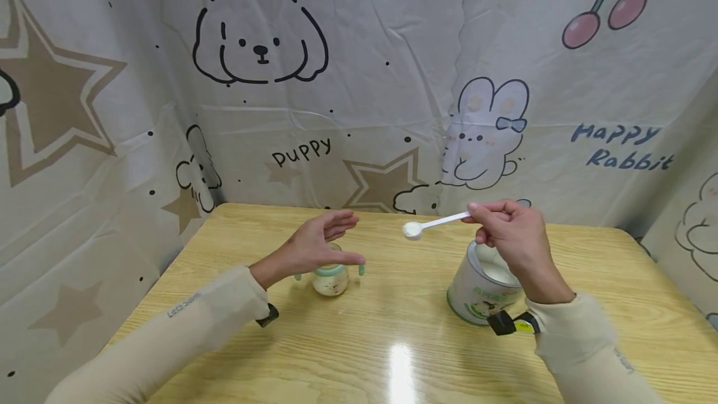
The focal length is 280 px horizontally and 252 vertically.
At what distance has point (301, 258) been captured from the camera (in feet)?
1.147

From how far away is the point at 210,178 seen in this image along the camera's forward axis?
2.294 ft

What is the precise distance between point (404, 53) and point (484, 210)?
0.322 meters

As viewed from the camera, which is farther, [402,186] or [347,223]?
[402,186]

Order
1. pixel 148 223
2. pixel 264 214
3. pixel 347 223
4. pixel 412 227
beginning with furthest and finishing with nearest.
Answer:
pixel 264 214 > pixel 148 223 > pixel 347 223 > pixel 412 227

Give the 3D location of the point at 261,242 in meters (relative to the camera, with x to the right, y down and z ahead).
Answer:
(-0.219, 0.097, 0.615)

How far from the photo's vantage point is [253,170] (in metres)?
0.657

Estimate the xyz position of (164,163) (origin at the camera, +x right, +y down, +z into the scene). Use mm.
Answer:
(-365, -81, 516)

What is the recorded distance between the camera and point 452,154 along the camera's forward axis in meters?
0.582

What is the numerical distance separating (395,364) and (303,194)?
1.453 feet

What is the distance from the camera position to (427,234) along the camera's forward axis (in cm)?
63.8

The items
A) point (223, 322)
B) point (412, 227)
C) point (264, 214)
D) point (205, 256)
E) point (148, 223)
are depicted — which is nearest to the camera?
point (223, 322)

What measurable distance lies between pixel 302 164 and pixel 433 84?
327 millimetres

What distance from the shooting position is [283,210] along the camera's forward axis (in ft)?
2.312

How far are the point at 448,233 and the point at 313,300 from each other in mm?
342

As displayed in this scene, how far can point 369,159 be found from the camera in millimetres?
602

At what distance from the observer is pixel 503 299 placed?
0.399 metres

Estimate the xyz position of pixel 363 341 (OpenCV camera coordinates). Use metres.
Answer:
(0.006, 0.250, 0.449)

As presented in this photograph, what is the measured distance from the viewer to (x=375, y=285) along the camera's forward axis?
531 mm

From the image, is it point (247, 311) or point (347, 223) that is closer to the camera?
point (247, 311)

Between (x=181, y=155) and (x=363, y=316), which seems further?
(x=181, y=155)

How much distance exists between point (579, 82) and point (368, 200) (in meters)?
0.464

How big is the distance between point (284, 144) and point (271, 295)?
0.344 meters
